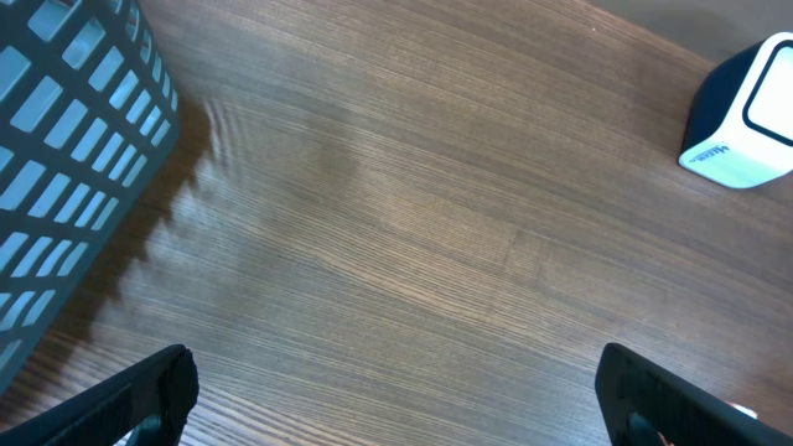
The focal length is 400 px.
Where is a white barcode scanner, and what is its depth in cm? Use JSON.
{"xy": [739, 134], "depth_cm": 37.1}
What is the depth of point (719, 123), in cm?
37.7
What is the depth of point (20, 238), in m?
0.21
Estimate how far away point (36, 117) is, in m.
0.18
